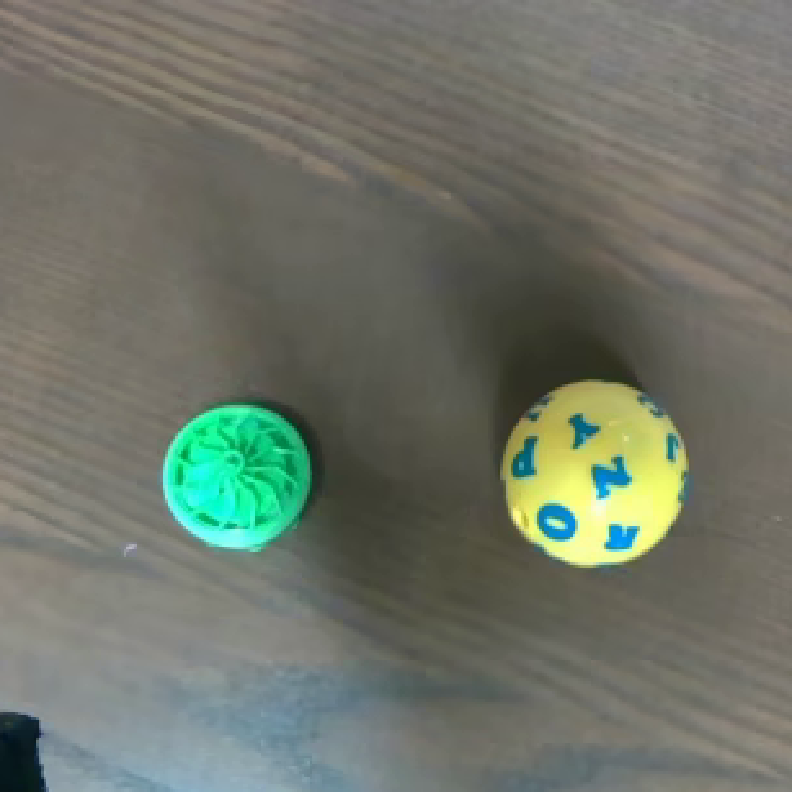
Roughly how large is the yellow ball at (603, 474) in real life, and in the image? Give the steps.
Physical size: about 6.1 cm
Edges: (504, 474), (687, 474)
Size in the image = 687 - 504 = 183 px
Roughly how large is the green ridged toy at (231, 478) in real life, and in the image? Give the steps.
Physical size: about 5.1 cm
Edges: (163, 478), (310, 478)
Size in the image = 310 - 163 = 147 px
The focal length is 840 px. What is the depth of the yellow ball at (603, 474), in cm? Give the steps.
Depth = focal length * physical size / size in the image = 840 * 6.1 / 183 = 28.0 cm
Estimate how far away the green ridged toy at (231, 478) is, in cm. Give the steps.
Depth = focal length * physical size / size in the image = 840 * 5.1 / 147 = 29.1 cm
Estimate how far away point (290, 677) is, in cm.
30.5
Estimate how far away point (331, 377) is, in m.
0.336
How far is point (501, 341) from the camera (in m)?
0.347
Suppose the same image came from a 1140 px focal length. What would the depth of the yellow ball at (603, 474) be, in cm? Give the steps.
Depth = focal length * physical size / size in the image = 1140 * 6.1 / 183 = 38.0 cm
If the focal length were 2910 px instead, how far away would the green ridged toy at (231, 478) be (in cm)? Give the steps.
Depth = focal length * physical size / size in the image = 2910 * 5.1 / 147 = 101.0 cm
